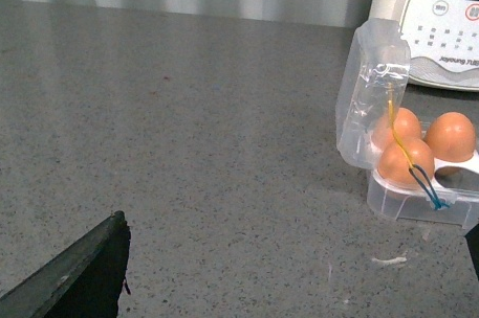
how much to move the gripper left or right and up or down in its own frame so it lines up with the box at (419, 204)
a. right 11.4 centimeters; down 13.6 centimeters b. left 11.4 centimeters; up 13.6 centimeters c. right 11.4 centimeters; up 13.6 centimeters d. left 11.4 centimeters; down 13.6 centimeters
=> a. right 11.4 centimeters; down 13.6 centimeters
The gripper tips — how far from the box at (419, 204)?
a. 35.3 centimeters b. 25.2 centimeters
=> b. 25.2 centimeters
